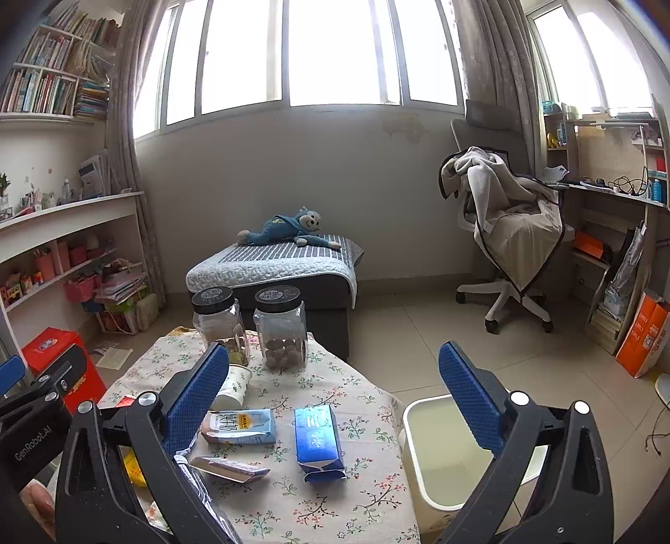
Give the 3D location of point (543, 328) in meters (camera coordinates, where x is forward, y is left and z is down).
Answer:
(0.930, -1.006, 0.263)

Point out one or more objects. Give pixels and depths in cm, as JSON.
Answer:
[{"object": "white bin", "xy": [412, 460], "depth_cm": 28.6}, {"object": "desk", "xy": [368, 494], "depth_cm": 24.5}]

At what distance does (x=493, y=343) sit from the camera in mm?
915

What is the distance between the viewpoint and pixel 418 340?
1.017m

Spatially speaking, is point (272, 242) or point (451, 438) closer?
point (451, 438)

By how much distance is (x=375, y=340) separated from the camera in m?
1.038

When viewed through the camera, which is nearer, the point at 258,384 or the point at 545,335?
the point at 258,384

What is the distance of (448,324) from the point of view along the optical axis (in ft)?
3.599

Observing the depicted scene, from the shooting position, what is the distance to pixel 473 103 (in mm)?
1045

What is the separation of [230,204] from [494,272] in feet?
5.140

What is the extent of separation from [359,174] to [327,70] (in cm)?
64.4

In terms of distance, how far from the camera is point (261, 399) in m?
0.430

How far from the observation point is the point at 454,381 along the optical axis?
0.314 ft

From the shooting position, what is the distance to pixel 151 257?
1247mm

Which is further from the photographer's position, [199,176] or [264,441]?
[199,176]

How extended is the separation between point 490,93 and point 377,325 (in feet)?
4.861

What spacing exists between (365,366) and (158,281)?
1.272 metres

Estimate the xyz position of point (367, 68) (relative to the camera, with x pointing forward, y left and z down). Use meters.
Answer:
(1.108, -0.180, -1.155)
